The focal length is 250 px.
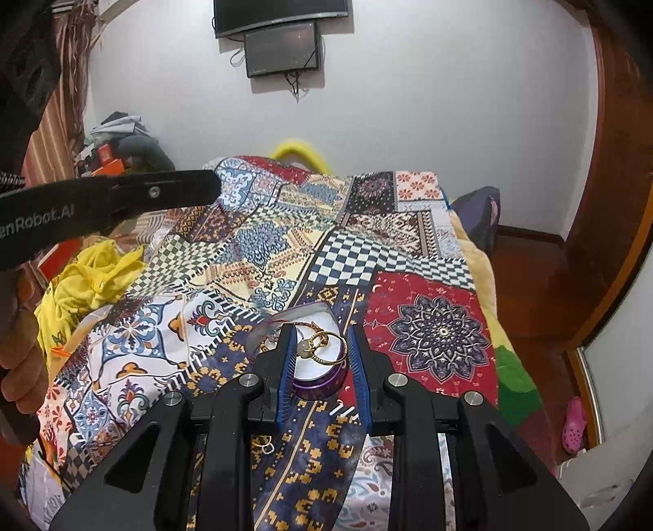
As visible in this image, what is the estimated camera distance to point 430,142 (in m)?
1.172

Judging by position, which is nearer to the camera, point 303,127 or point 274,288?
point 274,288

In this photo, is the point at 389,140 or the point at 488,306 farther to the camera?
the point at 389,140

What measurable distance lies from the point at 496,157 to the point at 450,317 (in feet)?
4.747

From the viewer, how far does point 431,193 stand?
2.032 ft

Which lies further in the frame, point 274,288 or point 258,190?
point 258,190

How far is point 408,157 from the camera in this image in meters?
1.257

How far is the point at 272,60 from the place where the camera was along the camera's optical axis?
3.098 ft

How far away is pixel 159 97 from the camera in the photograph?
1125 millimetres

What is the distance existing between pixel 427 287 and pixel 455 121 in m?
1.278

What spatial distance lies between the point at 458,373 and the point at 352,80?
136.5cm

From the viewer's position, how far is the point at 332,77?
103.3cm

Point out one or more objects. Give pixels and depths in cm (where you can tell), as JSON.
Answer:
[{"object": "patchwork bedspread", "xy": [261, 245], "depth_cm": 38.3}, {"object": "yellow hoop", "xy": [302, 153]}, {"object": "small gold earring", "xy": [263, 443], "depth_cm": 17.4}, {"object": "pale stone", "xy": [305, 348], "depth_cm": 23.1}, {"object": "gold bangle", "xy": [333, 349]}, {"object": "small round purple jewelry box", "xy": [323, 380], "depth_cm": 19.4}]

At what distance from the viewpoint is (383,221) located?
0.597 m

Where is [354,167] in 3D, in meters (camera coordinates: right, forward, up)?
(0.202, 1.355, 0.589)

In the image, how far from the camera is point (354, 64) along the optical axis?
3.181 ft

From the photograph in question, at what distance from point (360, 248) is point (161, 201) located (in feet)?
1.062

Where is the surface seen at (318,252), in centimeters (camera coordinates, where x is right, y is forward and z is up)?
(-0.1, 37.5, 2.7)
